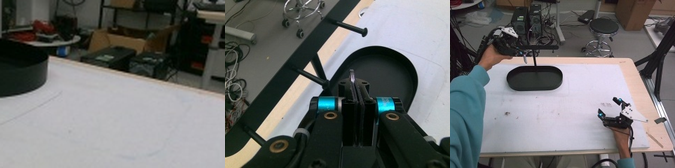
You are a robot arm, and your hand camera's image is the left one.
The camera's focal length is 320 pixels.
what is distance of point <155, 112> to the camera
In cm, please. approx. 35.0 cm
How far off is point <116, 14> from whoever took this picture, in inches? approx. 133.8 in
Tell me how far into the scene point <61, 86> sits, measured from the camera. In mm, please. approx. 391 mm
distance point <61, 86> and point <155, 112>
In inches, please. approx. 4.5 in
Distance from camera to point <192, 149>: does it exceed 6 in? yes
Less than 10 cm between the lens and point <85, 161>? no
